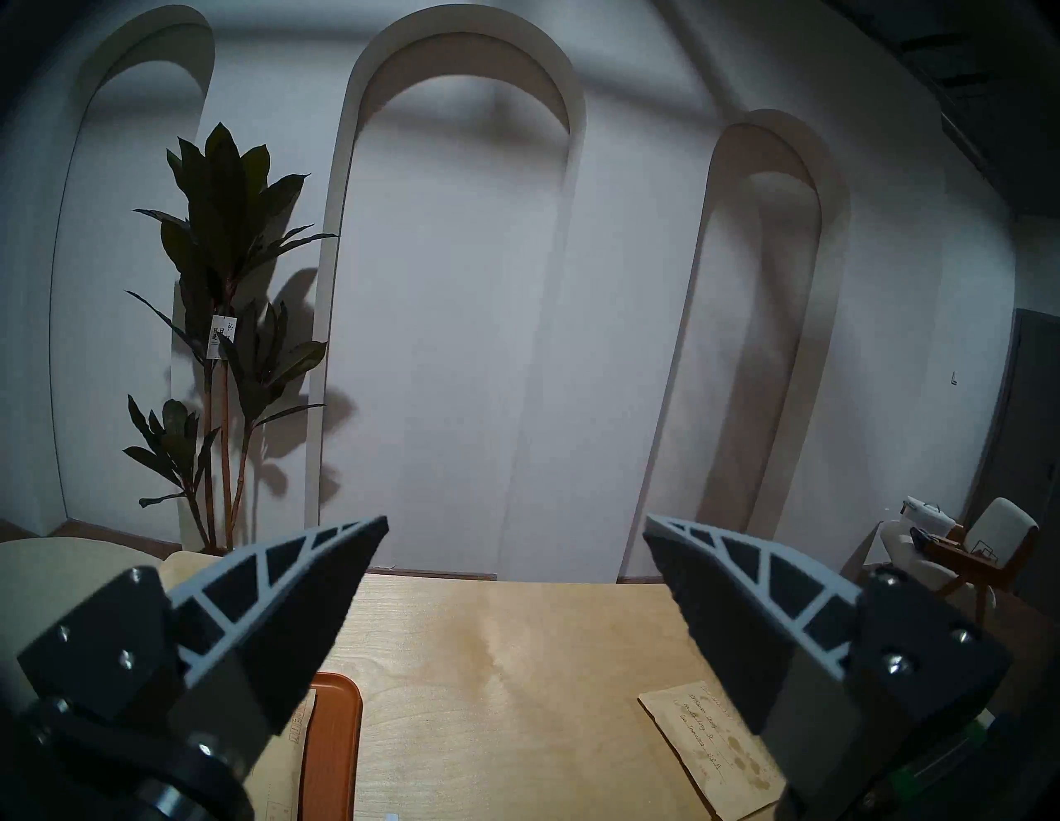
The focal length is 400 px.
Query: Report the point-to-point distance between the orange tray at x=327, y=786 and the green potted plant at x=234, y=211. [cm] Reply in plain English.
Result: Straight line: 120cm.
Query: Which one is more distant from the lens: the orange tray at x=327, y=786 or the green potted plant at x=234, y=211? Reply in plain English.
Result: I'd go with the green potted plant.
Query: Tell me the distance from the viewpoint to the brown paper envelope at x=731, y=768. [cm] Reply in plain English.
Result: Depth: 32cm.
